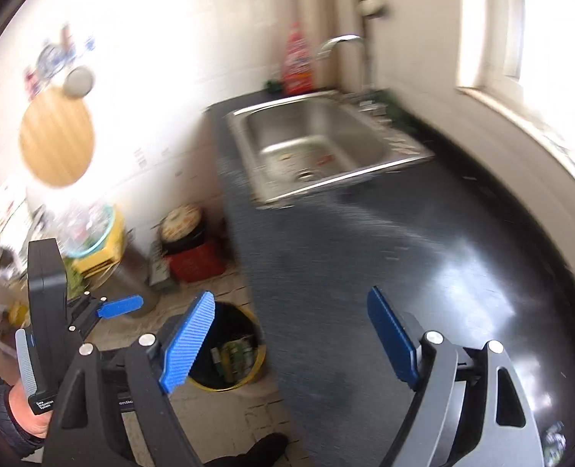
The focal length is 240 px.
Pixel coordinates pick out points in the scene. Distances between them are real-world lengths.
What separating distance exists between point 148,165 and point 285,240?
0.908 meters

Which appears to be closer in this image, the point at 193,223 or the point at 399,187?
the point at 399,187

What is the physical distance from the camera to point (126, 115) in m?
0.700

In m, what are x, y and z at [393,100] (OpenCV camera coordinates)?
(0.296, -0.376, 0.532)

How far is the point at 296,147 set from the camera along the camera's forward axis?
2.638ft

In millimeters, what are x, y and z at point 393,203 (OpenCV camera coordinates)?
(182, -52, 370)

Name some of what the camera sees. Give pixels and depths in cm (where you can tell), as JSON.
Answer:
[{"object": "red bottle", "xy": [298, 60], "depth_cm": 66.6}, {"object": "bin", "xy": [258, 362], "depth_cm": 47.4}, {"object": "round wooden board", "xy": [55, 137]}]

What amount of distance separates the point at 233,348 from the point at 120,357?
686mm

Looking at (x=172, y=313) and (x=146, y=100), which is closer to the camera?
(x=146, y=100)

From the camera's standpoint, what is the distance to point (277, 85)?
2.592 feet

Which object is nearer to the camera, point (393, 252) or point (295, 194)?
point (393, 252)

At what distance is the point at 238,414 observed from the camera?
764 millimetres

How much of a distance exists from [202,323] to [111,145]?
1.072m

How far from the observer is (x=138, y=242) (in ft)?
3.879

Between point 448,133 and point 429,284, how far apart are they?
1.287 ft

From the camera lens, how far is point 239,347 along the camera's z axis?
0.663 meters

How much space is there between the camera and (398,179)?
1.332 ft

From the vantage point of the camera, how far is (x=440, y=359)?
6.0 cm
